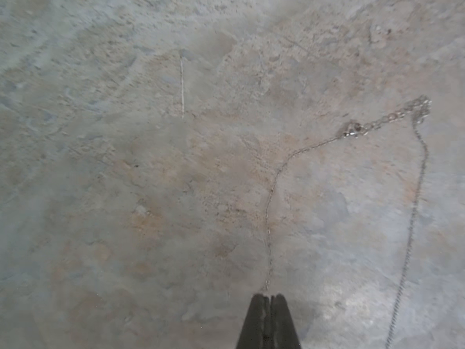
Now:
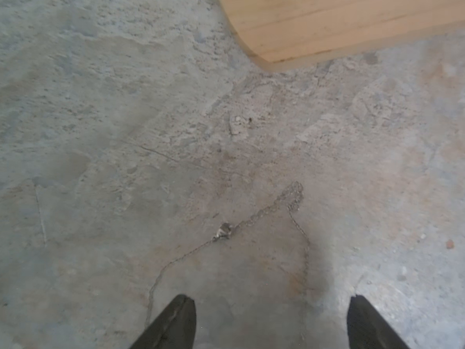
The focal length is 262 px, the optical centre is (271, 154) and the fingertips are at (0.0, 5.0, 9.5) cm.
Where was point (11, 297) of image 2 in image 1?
[143, 160]
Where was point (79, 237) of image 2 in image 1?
[216, 113]
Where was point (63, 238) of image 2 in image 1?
[200, 112]
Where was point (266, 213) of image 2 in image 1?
[392, 121]
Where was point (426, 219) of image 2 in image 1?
out of view
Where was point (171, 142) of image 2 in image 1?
[314, 38]
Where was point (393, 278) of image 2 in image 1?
out of view
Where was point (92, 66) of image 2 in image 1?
out of view
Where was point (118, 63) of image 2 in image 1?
out of view
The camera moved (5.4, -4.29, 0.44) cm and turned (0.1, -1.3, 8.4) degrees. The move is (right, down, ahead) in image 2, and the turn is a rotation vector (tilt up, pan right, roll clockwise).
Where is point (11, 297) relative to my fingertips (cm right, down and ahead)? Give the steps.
Same point in image 1: (143, 160)
Lens distortion: small
With the camera's turn undone = (143, 160) rotated by (-0.1, 1.3, -8.4) degrees = (153, 178)
Parallax in x = 153 − 11 = 142 px
Pixels from centre = 153 − 271 = -118 px
Depth = (focal length × move right − pixels from centre × move ahead) / parallax = (262 × 5.4 − (-118) × 0.44) / 142 = (1414.8 − (-51.92)) / 142 = 1466.72 / 142 = 10.3 cm
Right of the camera ≈ -10.2 cm
Down from the camera ≈ 5.2 cm
Offset = (right, down, depth) − fingertips = (-10.2, 5.2, 10.3) − (0.0, 5.0, 9.5) = (-10.2, 0.2, 0.8) cm
Between the fingers? no
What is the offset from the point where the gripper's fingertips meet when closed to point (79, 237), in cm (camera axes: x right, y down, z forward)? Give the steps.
Same point in image 1: (216, 113)
Lens distortion: small
With the camera's turn undone = (216, 113) rotated by (-0.1, 1.3, -8.4) degrees = (217, 122)
Parallax in x = 217 − 79 = 138 px
Pixels from centre = 217 − 271 = -54 px
Depth = (focal length × move right − pixels from centre × move ahead) / parallax = (262 × 5.4 − (-54) × 0.44) / 138 = (1414.8 − (-23.76)) / 138 = 1438.56 / 138 = 10.4 cm
Right of the camera ≈ -7.6 cm
Down from the camera ≈ 3.0 cm
Offset = (right, down, depth) − fingertips = (-7.6, 3.0, 10.4) − (0.0, 5.0, 9.5) = (-7.6, -2.0, 0.9) cm
Between the fingers? no
